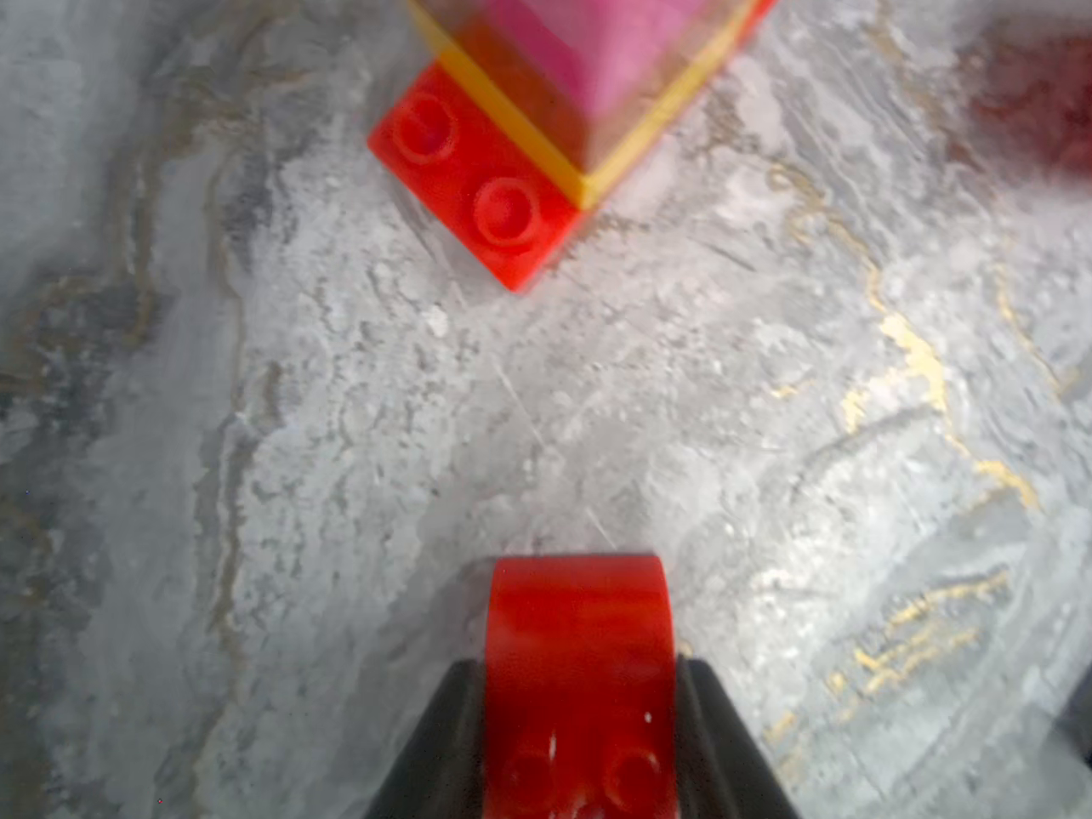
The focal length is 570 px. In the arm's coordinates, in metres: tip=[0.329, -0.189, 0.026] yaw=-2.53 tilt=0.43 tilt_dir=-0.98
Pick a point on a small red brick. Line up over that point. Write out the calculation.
Small red brick: at (582, 730)
Where the gripper would land: (585, 695)
Offset right in the picture: about -0.001 m
Offset up in the picture: about 0.001 m
Picture right, in the arm's axes = (cos(yaw), sin(yaw)) = (cos(-2.53), sin(-2.53)) = (-0.819, -0.574)
Picture up, in the arm's axes = (-sin(yaw), cos(yaw)) = (0.574, -0.819)
Move = offset right * picture right + offset up * picture up = -0.001 * (-0.819, -0.574) + 0.001 * (0.574, -0.819) = (0.001, 0.000) m
New position = tip + move = (0.329, -0.189) + (0.001, 0.000) = (0.330, -0.189) m
Length of the move = sqrt(0.001^2 + 0.000^2) = 0.001 m
Lined up to begin with (within 0.02 m)? 0.001 < 0.02, so yes
